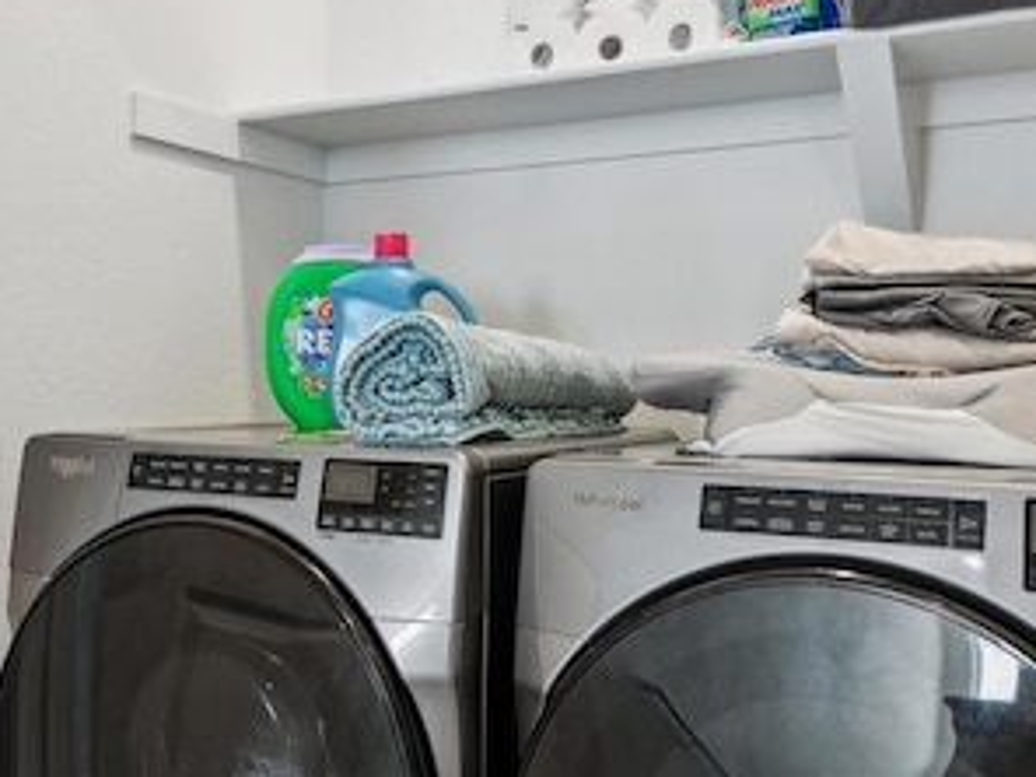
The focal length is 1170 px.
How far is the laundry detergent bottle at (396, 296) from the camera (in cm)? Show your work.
Edges: (330, 380), (473, 310)
Real span ≈ 22.5 cm
Apparent span = sqrt((473 - 330)^2 + (380 - 310)^2) = 159 px
Distance = focal length * real span / apparent span = 1170 * 22.5 / 159 = 165.6 cm
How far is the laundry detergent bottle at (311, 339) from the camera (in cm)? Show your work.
Edges: (332, 244), (297, 432)
Real span ≈ 28.2 cm
Apparent span = sqrt((332 - 297)^2 + (432 - 244)^2) = 191 px
Distance = focal length * real span / apparent span = 1170 * 28.2 / 191 = 172.7 cm
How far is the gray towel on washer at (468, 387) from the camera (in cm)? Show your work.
Edges: (335, 378), (631, 379)
Real span ≈ 34.7 cm
Apparent span = sqrt((631 - 335)^2 + (379 - 378)^2) = 296 px
Distance = focal length * real span / apparent span = 1170 * 34.7 / 296 = 137.2 cm
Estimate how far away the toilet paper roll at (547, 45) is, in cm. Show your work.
Edges: (508, 47), (585, 44)
Real span ≈ 12.3 cm
Apparent span = sqrt((585 - 508)^2 + (47 - 44)^2) = 77 px
Distance = focal length * real span / apparent span = 1170 * 12.3 / 77 = 186.9 cm
